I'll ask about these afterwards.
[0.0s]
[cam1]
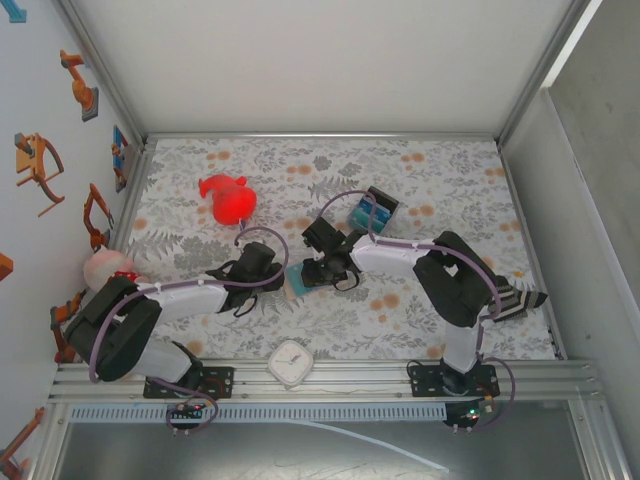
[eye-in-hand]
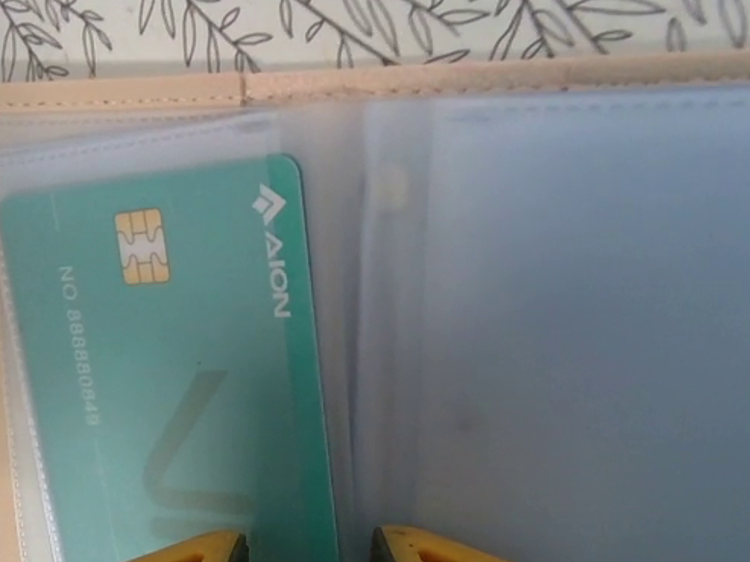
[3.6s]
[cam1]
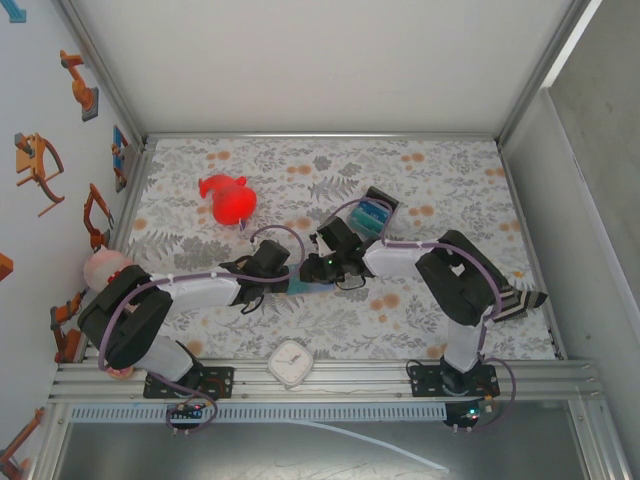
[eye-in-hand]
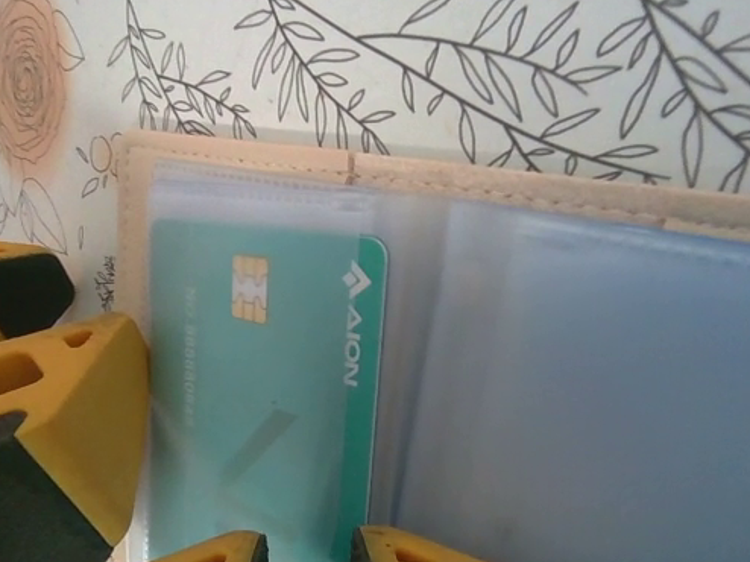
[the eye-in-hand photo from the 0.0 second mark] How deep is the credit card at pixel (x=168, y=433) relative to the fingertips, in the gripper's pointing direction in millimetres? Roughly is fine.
14 mm

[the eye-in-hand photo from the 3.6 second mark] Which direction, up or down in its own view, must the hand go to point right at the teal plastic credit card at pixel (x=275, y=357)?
Up

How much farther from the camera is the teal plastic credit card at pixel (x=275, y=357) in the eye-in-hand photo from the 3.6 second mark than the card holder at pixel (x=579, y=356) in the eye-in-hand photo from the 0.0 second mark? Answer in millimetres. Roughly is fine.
24 mm

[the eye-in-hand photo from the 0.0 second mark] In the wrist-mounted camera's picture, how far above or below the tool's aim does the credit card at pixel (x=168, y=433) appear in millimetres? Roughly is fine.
14 mm up

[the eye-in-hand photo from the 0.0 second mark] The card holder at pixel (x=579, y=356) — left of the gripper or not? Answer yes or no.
No

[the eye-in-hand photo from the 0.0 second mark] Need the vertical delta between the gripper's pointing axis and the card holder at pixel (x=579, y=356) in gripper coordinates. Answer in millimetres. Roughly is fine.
35 mm up

